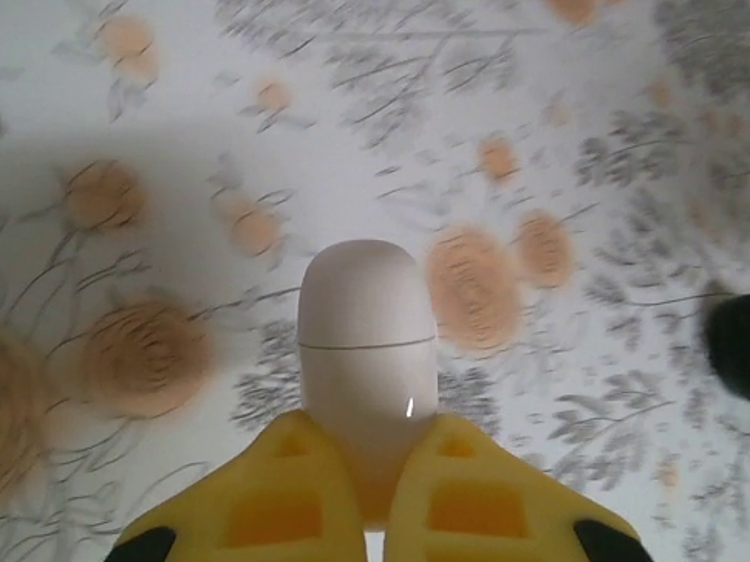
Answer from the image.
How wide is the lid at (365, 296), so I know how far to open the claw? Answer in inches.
Maybe 0.7 inches.
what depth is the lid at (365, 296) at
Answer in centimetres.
It's 8.5 centimetres away.
